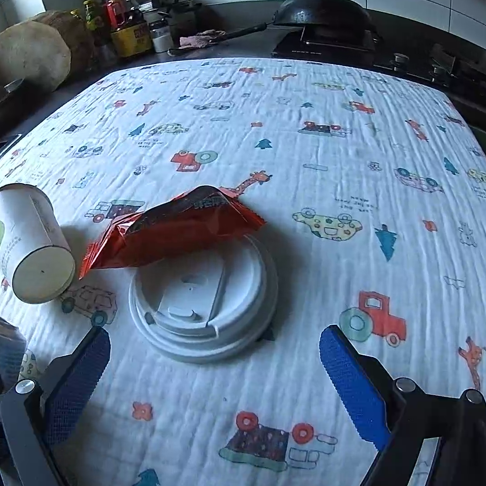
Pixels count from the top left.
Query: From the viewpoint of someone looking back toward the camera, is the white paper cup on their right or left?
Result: right
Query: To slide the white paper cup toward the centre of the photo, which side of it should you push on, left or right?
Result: left
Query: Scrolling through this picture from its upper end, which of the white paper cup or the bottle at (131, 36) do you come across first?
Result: the bottle
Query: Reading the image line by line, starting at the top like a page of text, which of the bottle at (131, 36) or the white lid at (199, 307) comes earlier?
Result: the bottle
